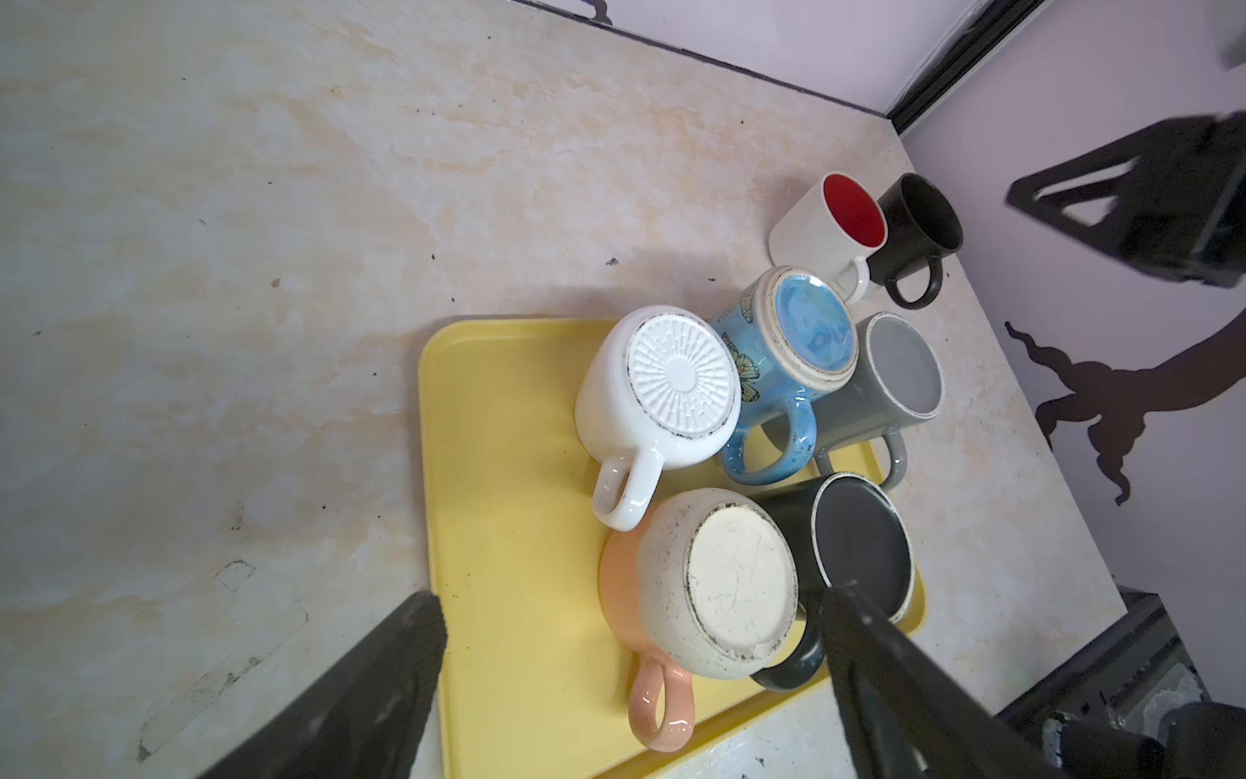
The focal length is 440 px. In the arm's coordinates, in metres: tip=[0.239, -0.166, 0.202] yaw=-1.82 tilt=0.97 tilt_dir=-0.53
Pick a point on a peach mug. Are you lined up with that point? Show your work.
Peach mug: at (714, 580)
Going straight down, the gripper lands at: (502, 608)
Offset right in the image ≈ 0.089 m
Offset up in the image ≈ 0.011 m
Image right, in the arm's axes = (cos(yaw), sin(yaw)) = (cos(-1.82), sin(-1.82)) = (-0.247, -0.969)
Image up, in the arm's axes = (-sin(yaw), cos(yaw)) = (0.969, -0.247)
Move = offset right * image right + offset up * image up = 0.089 * (-0.247, -0.969) + 0.011 * (0.969, -0.247) = (-0.011, -0.089) m
Goal = tip + move = (0.239, -0.166) + (-0.011, -0.089) = (0.228, -0.255) m
Distance to move = sqrt((-0.011)^2 + (-0.089)^2) = 0.090 m
Lined up (within 0.02 m)? 0.090 >= 0.02, so no
